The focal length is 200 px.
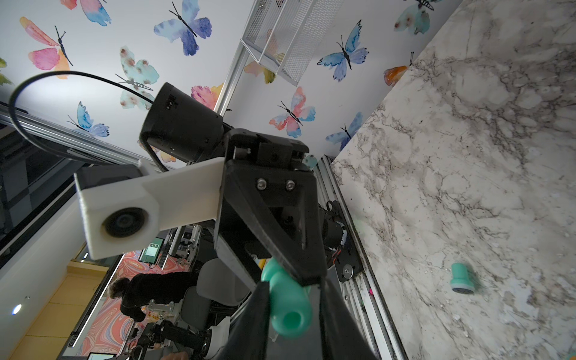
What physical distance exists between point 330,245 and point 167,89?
444 millimetres

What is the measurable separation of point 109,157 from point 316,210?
732 mm

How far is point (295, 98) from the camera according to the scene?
2.033 ft

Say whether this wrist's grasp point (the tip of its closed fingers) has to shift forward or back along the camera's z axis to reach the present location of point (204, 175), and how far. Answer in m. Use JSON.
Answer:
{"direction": "forward", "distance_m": 0.038}

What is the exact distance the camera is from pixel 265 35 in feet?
1.59

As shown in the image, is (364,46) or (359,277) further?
(364,46)

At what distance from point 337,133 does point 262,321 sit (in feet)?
2.24

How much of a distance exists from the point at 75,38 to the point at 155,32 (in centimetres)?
17.9

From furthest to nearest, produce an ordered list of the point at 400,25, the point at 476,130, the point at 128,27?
the point at 400,25 > the point at 128,27 > the point at 476,130

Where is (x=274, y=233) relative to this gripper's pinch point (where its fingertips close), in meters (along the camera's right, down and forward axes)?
(-0.009, -0.024, 0.009)

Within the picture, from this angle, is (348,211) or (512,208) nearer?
(512,208)

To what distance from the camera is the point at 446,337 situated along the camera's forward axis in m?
0.29

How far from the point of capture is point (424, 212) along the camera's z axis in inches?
14.70

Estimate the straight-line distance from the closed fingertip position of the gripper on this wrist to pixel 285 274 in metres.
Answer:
0.009

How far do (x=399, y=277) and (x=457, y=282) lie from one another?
0.10 meters

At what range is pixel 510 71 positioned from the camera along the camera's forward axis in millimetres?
330

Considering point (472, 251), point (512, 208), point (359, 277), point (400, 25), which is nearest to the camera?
point (512, 208)

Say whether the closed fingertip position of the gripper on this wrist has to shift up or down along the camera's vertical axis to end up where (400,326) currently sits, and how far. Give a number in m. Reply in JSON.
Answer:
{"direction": "down", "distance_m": 0.186}

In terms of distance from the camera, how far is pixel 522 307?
0.24 m

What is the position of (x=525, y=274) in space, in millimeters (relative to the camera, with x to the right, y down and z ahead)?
(289, 109, 246)

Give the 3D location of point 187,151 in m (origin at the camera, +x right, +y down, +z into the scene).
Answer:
(-0.087, -0.022, 0.173)

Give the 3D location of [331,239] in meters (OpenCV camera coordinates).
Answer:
(0.102, 0.138, 0.488)

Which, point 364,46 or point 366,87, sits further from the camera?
point 366,87

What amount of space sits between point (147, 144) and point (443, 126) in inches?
19.06

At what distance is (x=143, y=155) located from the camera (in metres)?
0.64

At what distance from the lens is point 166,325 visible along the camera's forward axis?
29.13 inches

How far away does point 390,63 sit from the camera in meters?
0.58
